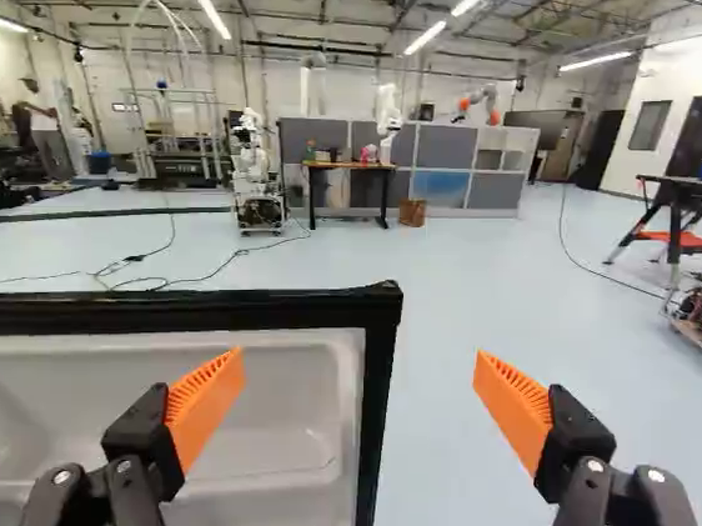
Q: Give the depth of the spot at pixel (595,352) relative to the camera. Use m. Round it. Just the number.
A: 1.52
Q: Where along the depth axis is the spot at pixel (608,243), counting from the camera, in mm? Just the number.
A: 3435
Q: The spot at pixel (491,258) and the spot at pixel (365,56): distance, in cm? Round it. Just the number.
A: 626
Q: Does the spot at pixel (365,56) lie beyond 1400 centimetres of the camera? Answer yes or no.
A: no
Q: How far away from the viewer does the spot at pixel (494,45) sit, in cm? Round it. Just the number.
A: 704
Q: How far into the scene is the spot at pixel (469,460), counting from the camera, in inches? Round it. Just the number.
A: 36
